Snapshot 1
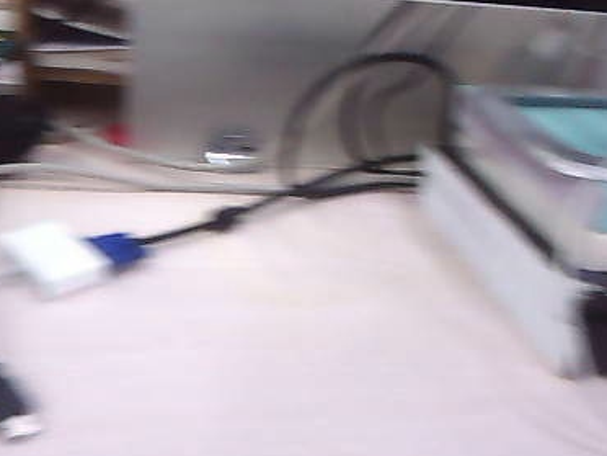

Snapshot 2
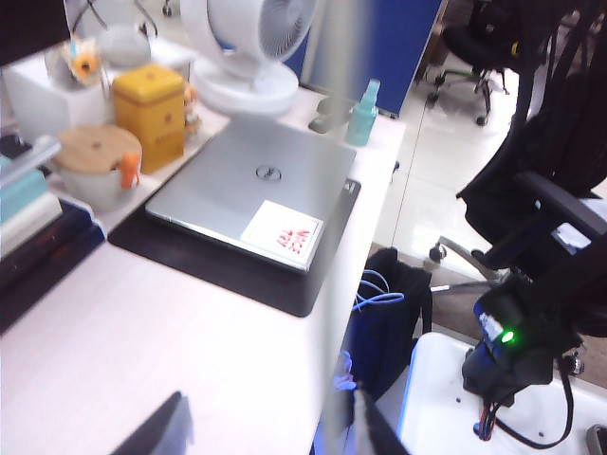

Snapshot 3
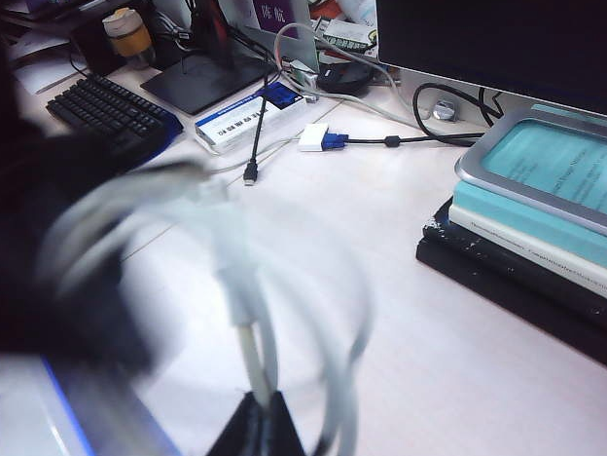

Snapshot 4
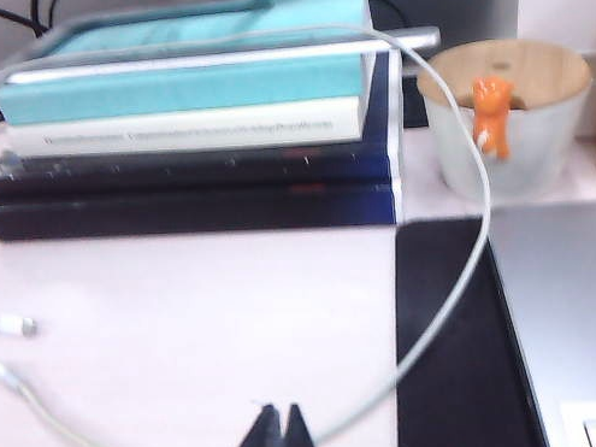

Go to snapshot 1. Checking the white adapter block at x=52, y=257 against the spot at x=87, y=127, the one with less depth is the white adapter block at x=52, y=257.
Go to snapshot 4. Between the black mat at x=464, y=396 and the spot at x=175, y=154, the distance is 246 mm.
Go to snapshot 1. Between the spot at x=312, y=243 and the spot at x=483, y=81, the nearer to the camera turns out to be the spot at x=312, y=243.
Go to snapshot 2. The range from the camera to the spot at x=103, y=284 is 486 mm.
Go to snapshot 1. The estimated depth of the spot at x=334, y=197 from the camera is 591 mm.
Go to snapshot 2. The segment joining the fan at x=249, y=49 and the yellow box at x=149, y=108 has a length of 249 mm.
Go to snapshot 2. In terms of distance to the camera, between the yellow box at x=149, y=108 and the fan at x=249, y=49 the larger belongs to the fan.
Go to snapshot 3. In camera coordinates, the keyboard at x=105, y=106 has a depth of 919 mm.
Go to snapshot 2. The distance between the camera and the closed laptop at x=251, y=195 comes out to 628 mm.
